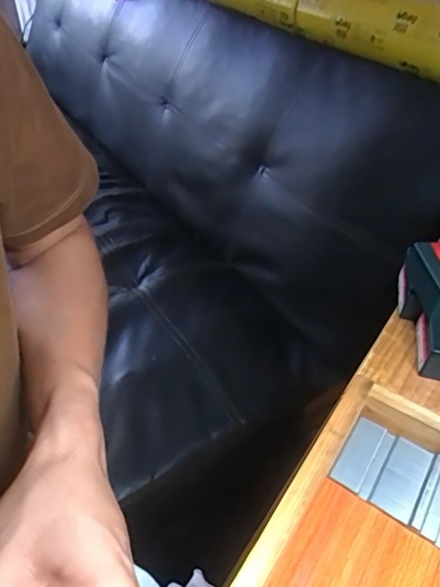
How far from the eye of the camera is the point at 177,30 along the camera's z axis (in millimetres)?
1161

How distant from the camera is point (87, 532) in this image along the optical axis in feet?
0.741

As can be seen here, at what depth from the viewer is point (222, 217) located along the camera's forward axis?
108.8cm

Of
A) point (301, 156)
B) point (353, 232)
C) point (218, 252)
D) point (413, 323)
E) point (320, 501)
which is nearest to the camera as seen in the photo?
point (320, 501)

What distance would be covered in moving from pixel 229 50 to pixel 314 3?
0.735 feet

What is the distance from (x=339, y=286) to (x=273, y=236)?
0.569 ft

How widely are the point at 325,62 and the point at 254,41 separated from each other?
0.640 ft

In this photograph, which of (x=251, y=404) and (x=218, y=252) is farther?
(x=218, y=252)

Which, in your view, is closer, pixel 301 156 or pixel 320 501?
pixel 320 501

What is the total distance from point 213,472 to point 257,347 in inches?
9.75

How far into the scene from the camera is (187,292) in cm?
96.1

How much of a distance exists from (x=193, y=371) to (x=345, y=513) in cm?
52.0

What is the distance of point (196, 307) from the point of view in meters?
0.924

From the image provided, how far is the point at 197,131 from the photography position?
3.620ft

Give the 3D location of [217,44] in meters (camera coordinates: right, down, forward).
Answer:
(-0.006, -0.538, 1.050)

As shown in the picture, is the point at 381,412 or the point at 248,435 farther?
the point at 248,435

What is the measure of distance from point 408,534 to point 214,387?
1.706ft

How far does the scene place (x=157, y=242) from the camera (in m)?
1.258

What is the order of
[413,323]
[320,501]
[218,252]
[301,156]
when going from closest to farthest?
[320,501] < [413,323] < [301,156] < [218,252]

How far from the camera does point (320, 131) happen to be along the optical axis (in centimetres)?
85.9

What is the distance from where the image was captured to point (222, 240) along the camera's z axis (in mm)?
1105

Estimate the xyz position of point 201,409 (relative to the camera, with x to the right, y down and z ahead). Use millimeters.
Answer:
(-29, 184, 764)

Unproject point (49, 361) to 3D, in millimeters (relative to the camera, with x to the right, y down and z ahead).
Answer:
(-112, 45, 316)
